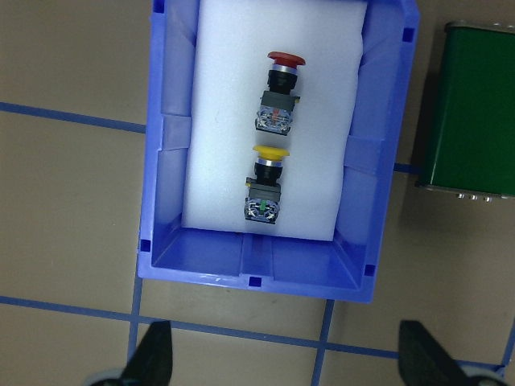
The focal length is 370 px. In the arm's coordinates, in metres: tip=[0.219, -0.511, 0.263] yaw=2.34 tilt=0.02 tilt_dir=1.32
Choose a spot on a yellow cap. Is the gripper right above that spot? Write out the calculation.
Yellow cap: at (269, 153)
Going straight down, the gripper lands at: (270, 220)
Gap right in the image: about 0.000 m
Gap up in the image: about 0.070 m
Image right, in the arm's axes = (cos(yaw), sin(yaw)) = (cos(2.34), sin(2.34)) = (-0.696, 0.718)
Image up, in the arm's axes = (-sin(yaw), cos(yaw)) = (-0.718, -0.696)
Move = gap right * image right + gap up * image up = 0.000 * (-0.696, 0.718) + 0.070 * (-0.718, -0.696) = (-0.050, -0.049) m
Goal = tip + move = (0.219, -0.511) + (-0.050, -0.049) = (0.169, -0.560) m
Distance to move = sqrt((-0.050)^2 + (-0.049)^2) = 0.070 m
Lined up (within 0.02 m)? 0.070 >= 0.02, so no
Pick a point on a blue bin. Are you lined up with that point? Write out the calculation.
Blue bin: at (336, 268)
Going straight down, the gripper lands at: (270, 220)
Gap right in the image: about 0.063 m
Gap up in the image: about -0.043 m
Image right, in the arm's axes = (cos(yaw), sin(yaw)) = (cos(2.34), sin(2.34)) = (-0.696, 0.718)
Image up, in the arm's axes = (-sin(yaw), cos(yaw)) = (-0.718, -0.696)
Move = gap right * image right + gap up * image up = 0.063 * (-0.696, 0.718) + (-0.043) * (-0.718, -0.696) = (-0.013, 0.075) m
Goal = tip + move = (0.219, -0.511) + (-0.013, 0.075) = (0.206, -0.436) m
Distance to move = sqrt((-0.013)^2 + 0.075^2) = 0.076 m
Lined up (within 0.02 m)? 0.076 >= 0.02, so no
